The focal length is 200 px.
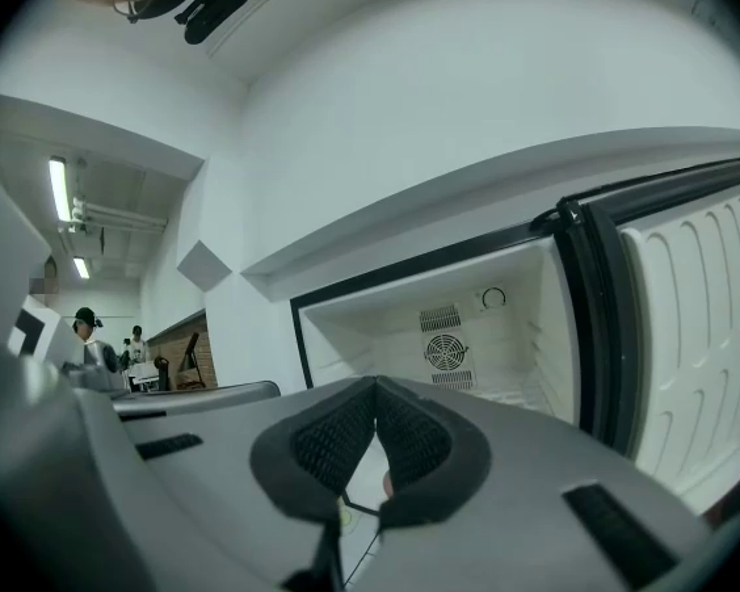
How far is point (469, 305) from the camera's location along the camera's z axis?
0.380 m

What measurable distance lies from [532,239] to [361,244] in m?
0.576

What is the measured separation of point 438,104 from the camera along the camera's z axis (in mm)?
401

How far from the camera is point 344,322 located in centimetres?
41.7

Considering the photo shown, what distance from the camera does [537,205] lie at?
0.436m

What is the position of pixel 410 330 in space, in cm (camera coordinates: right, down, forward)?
(9.1, 7.9, 44.8)

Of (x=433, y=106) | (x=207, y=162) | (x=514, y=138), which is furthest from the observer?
(x=207, y=162)

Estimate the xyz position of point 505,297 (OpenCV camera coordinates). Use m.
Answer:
(0.265, 0.006, 0.341)

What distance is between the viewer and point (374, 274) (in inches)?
10.21

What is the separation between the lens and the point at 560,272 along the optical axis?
0.147 m

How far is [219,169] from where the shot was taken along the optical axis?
0.736 meters

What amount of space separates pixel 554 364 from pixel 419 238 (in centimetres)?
49.9

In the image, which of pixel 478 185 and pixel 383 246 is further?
pixel 383 246

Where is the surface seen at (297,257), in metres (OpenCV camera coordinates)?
(-0.305, -0.156, 0.792)

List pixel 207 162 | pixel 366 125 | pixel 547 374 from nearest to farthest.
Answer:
pixel 547 374 < pixel 366 125 < pixel 207 162

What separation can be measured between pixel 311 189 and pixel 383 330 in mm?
507

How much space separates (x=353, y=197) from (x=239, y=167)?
823 mm

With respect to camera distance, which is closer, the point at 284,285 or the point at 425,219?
the point at 425,219

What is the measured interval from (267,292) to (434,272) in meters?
0.881

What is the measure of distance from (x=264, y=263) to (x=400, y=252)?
0.544 m

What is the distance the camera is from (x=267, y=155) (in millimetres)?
727

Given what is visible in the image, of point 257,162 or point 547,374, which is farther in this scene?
point 257,162

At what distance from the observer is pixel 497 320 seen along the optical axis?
1.154ft
